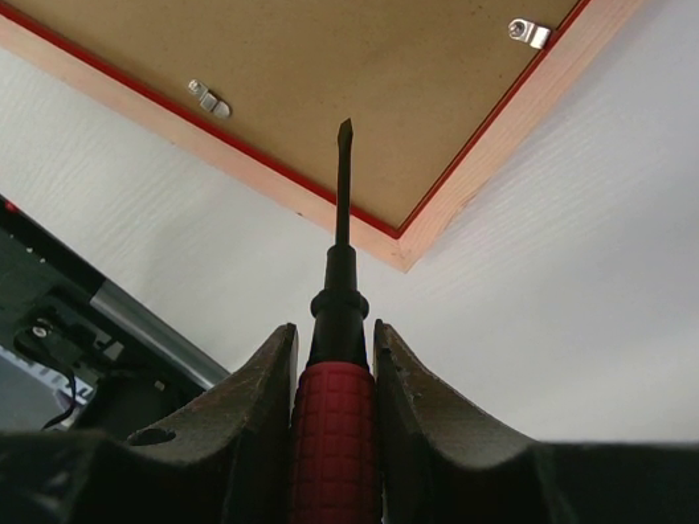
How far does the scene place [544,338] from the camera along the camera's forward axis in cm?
30.4

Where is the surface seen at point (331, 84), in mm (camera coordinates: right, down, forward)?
(-8, -78, 228)

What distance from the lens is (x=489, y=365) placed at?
327 millimetres

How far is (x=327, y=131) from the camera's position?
242 mm

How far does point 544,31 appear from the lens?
0.20 m

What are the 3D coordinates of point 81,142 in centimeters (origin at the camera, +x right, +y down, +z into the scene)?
(-14.5, -6.5, 27.9)

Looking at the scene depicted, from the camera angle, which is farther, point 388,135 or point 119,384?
point 119,384

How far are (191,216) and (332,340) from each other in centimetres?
19.4

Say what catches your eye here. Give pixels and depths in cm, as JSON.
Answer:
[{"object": "small metal clips", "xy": [211, 98], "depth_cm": 24.1}, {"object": "screwdriver", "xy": [338, 400], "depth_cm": 11.5}]

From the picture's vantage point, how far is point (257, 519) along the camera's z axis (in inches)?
2.99

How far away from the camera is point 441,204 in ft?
0.81

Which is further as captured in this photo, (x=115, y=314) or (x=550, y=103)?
(x=115, y=314)

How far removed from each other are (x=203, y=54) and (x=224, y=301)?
0.16 metres

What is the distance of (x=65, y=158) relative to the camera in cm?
28.9

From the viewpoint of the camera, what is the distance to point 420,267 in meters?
0.29

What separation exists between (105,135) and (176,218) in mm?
58

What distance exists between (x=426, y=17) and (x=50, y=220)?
0.25 metres

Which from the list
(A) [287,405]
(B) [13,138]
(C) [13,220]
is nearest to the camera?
(A) [287,405]
